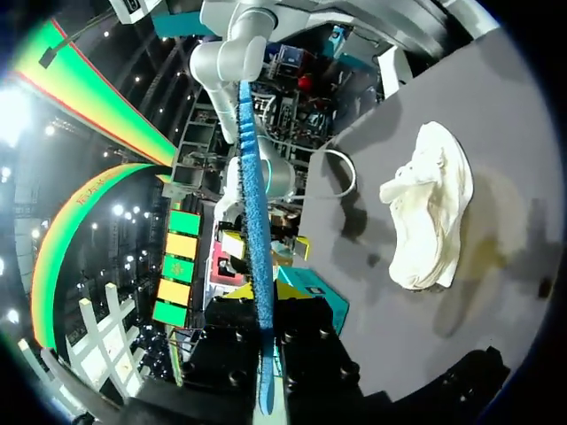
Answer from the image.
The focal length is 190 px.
Prompt: How far away from the viewer does point x=201, y=92 sit? [metres]
Response: 2.24 meters

Prompt: Camera-to-point x=163, y=243 range? [metres]
Response: 5.93 meters

Prompt: Quick one: depth of point x=187, y=269? [metres]
Response: 5.91 meters

Prompt: In this image, which is closer: point x=346, y=150 or point x=176, y=193?
Response: Point x=346, y=150

Prompt: Depth estimate for point x=143, y=212, please. [metres]
Response: 4.76 meters

Prompt: Range to point x=163, y=214? [metres]
Response: 5.74 meters

Prompt: How far is point x=176, y=193 away from point x=187, y=269? [metres]
Response: 2.69 meters

